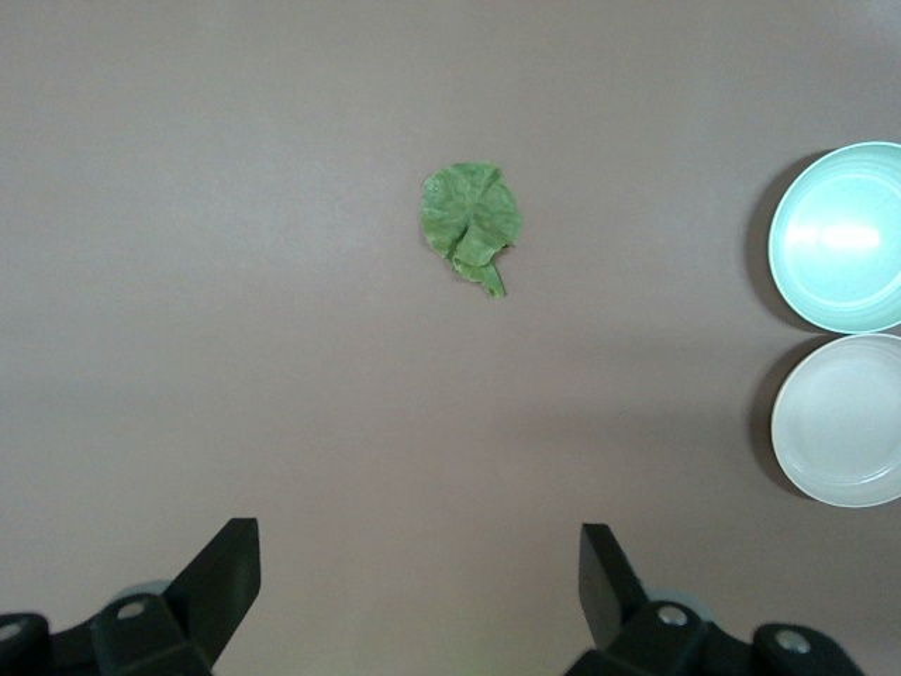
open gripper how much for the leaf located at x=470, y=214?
~10.4 cm
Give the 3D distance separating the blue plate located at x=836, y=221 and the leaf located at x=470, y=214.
~39.4 cm
